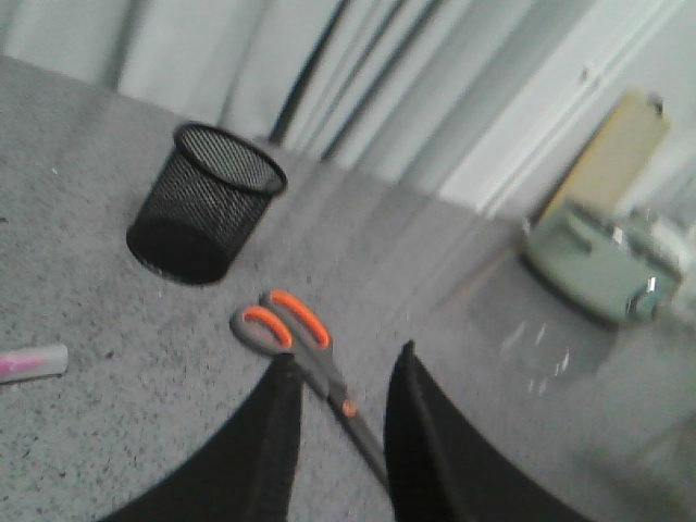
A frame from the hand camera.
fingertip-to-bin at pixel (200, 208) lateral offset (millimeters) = left by 100
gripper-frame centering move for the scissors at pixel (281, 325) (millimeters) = left by 47, then down by 133
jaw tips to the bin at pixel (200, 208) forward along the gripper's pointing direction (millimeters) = 265
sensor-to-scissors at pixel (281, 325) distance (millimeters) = 408
